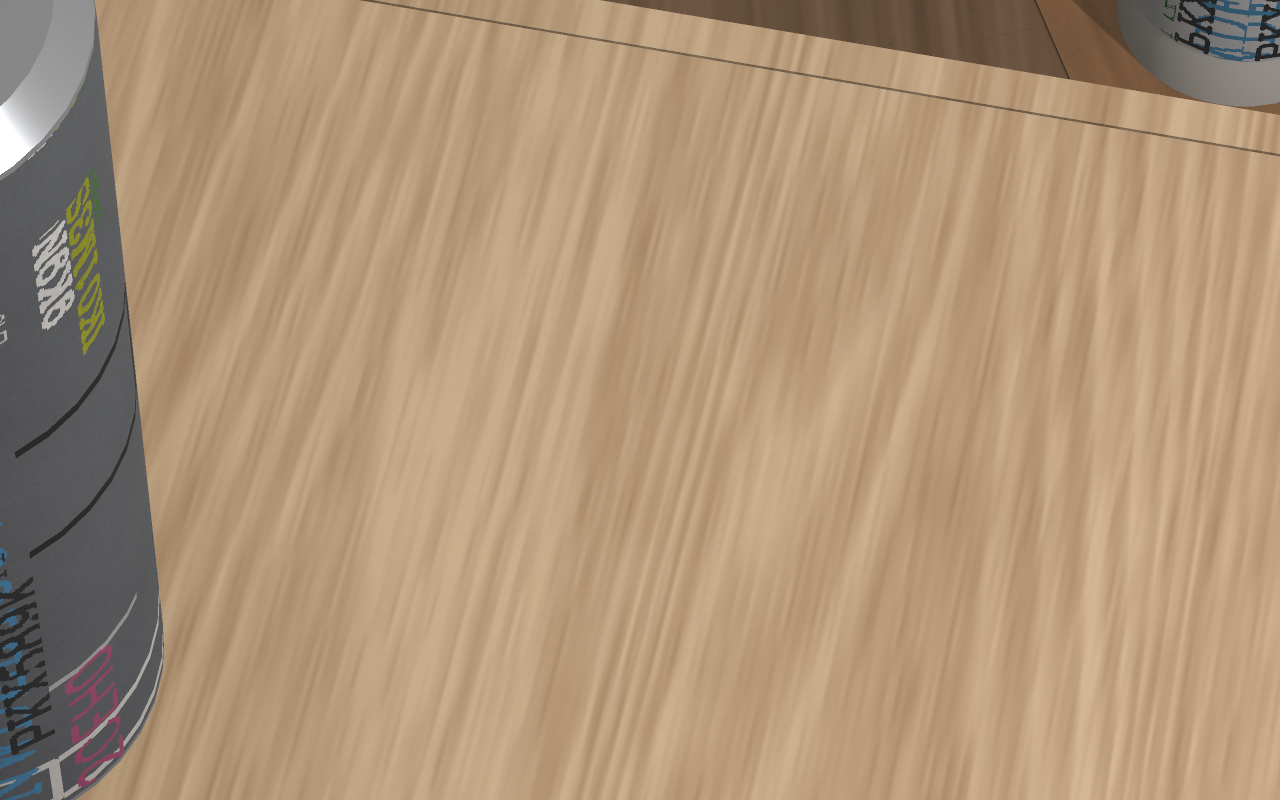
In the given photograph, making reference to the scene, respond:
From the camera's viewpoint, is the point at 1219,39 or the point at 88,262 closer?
the point at 88,262

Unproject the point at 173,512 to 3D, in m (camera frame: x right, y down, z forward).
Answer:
(-0.060, 0.014, 0.697)

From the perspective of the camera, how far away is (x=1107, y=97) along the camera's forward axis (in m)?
0.737

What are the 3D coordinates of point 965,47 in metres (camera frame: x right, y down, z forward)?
(0.068, -0.074, 1.135)

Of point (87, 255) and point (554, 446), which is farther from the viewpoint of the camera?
point (554, 446)

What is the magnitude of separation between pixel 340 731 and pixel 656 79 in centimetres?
11.1

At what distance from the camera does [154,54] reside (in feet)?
2.425

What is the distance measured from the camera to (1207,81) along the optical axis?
3.678 ft

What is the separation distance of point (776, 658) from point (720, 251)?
0.064 metres

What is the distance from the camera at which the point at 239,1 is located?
745 millimetres

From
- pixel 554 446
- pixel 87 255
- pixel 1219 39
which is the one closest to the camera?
pixel 87 255

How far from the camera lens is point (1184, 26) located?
1110 millimetres

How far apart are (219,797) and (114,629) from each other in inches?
1.34

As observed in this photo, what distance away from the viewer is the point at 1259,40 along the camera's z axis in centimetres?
110.8

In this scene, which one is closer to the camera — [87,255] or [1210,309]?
[87,255]

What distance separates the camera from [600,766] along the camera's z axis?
2.218 feet

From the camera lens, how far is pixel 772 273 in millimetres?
720

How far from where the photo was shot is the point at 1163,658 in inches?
27.02

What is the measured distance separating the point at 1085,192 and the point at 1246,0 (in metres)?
0.378

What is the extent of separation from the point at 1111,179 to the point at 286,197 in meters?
0.110

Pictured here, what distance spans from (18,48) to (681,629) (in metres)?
0.153

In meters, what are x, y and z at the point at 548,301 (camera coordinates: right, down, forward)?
(-0.012, -0.013, 0.717)

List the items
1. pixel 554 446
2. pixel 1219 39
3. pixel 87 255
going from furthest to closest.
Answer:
pixel 1219 39
pixel 554 446
pixel 87 255
